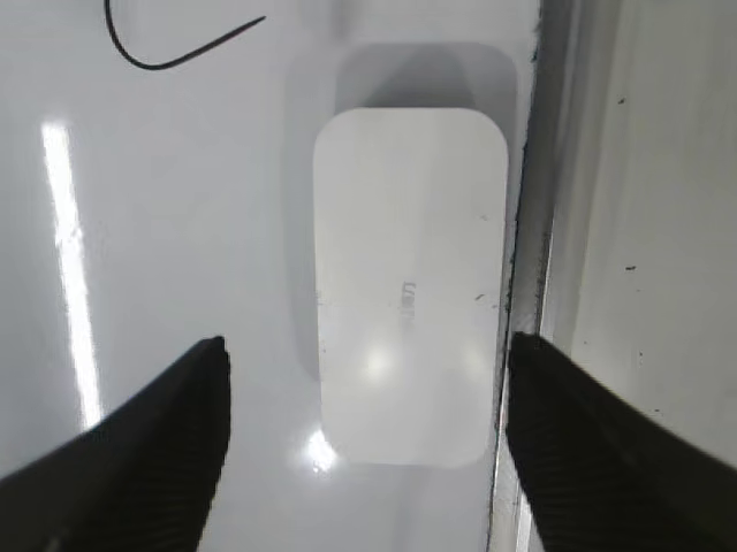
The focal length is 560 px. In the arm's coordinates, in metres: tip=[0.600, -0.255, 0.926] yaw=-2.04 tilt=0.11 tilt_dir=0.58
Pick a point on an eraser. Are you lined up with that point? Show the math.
Eraser: pixel (411, 282)
Going straight down, the gripper lands at: (382, 253)
Offset right in the picture ≈ 0.010 m
Offset up in the picture ≈ -0.011 m
Picture right, in the arm's axes = (cos(yaw), sin(yaw)) = (cos(-2.04), sin(-2.04)) = (-0.452, -0.892)
Picture up, in the arm's axes = (-sin(yaw), cos(yaw)) = (0.892, -0.452)
Move = offset right · picture right + offset up · picture up = 0.010 · (-0.452, -0.892) + (-0.011) · (0.892, -0.452) = (-0.014, -0.004) m
Target = tip + move = (0.600, -0.255) + (-0.014, -0.004) = (0.586, -0.259) m
Distance to move = √((-0.014)² + (-0.004)²) = 0.015 m
Lined up (within 0.02 m)? 0.015 < 0.02, so yes
